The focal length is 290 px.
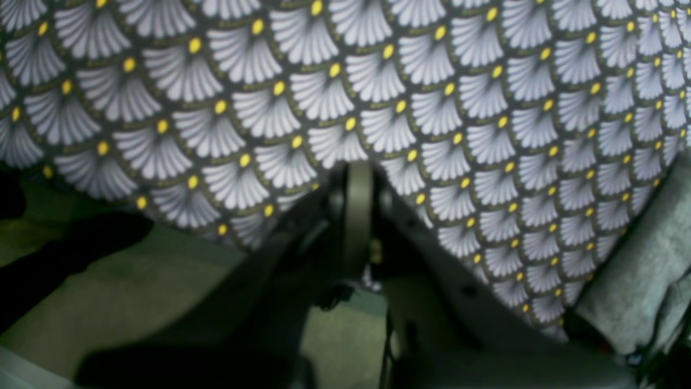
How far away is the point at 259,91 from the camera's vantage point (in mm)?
140

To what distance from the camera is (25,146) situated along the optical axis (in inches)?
5.05

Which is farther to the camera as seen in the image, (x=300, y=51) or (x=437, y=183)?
(x=437, y=183)

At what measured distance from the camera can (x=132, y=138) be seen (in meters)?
0.135

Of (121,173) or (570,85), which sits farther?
(570,85)

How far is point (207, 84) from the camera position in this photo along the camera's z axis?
13.5 cm

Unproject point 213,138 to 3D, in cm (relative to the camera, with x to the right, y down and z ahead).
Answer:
(-6.7, -2.9, 14.2)

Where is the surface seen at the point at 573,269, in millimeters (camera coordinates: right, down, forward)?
(162, 52, 212)

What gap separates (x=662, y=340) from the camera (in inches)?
8.42

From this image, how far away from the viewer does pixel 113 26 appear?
0.402 feet

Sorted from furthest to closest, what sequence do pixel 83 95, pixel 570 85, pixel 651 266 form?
pixel 651 266 > pixel 570 85 > pixel 83 95

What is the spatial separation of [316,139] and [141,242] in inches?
43.51

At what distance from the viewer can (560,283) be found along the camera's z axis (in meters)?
0.214

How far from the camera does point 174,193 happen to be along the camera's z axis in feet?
0.477

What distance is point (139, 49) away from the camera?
0.415 ft

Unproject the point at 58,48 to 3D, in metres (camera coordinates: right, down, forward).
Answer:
(-0.124, -0.063, 0.122)

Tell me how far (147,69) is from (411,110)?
0.125 metres

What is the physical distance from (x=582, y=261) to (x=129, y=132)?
0.951ft

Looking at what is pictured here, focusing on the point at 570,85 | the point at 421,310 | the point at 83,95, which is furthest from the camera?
the point at 570,85

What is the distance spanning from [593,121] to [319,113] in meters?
0.164

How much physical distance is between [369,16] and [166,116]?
0.349ft

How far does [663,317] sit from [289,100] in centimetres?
29.7

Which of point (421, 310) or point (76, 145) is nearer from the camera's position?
point (421, 310)
